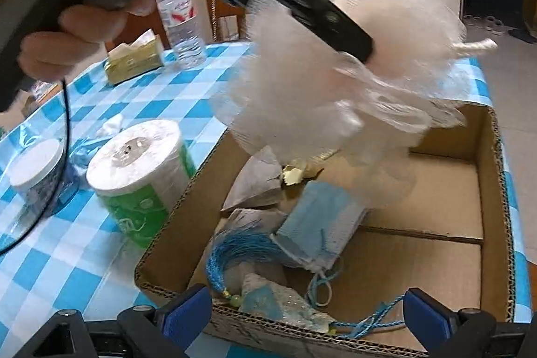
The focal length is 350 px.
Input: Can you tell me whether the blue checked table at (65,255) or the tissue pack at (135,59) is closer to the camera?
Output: the blue checked table
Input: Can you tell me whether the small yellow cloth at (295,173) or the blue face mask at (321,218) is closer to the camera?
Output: the blue face mask
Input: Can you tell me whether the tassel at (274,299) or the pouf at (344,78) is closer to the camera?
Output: the pouf
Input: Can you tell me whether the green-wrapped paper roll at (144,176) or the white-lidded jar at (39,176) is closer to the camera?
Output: the green-wrapped paper roll
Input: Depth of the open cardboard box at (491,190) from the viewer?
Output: ~27.4 cm
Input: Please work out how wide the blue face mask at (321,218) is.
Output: ~5.2 cm
